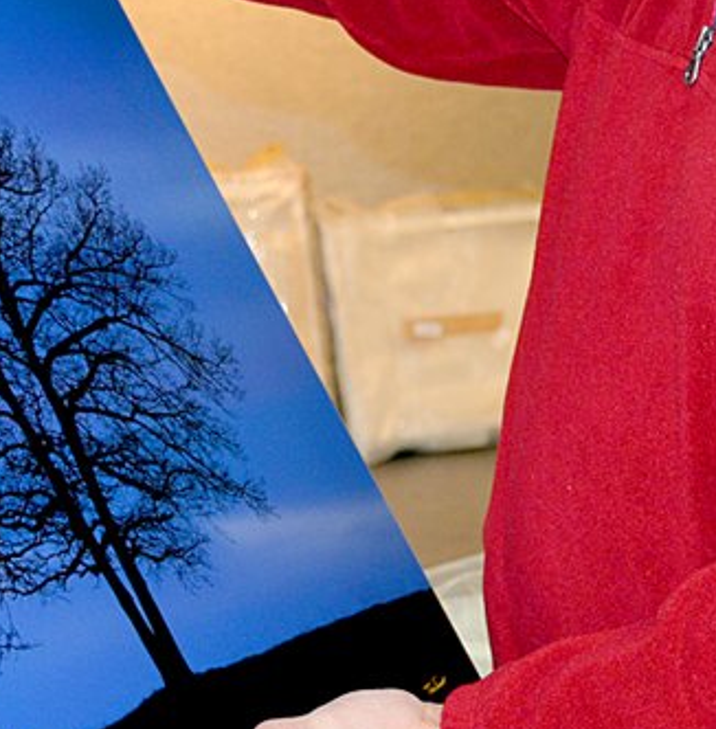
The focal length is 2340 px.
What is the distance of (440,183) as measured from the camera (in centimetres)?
585

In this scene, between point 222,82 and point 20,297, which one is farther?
point 222,82

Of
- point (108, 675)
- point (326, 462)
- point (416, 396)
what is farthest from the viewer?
point (416, 396)

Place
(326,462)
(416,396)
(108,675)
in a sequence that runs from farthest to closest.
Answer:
1. (416,396)
2. (326,462)
3. (108,675)

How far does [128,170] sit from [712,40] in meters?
0.44

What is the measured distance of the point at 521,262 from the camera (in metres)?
5.39

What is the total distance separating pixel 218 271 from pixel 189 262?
0.09 feet

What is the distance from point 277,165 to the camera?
5.16 m

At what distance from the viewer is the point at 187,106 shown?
18.0 feet

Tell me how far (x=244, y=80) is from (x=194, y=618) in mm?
4276

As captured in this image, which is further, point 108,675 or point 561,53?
point 561,53

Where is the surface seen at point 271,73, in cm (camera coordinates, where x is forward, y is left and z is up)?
(558, 21, 70)

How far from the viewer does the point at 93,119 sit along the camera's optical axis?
151cm

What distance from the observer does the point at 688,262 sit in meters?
1.21

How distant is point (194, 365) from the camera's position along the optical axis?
1479 mm

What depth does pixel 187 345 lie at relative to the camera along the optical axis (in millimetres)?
1484

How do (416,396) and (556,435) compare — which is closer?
(556,435)

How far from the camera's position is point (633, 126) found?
128 centimetres

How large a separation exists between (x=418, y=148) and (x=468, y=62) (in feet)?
13.8

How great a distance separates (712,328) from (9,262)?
0.43 m

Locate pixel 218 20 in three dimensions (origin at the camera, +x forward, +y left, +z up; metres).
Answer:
(5.47, 0.33, 0.81)

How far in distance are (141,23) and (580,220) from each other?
4164 millimetres

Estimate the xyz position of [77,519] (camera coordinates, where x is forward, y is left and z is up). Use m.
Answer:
(1.33, 0.16, -0.09)
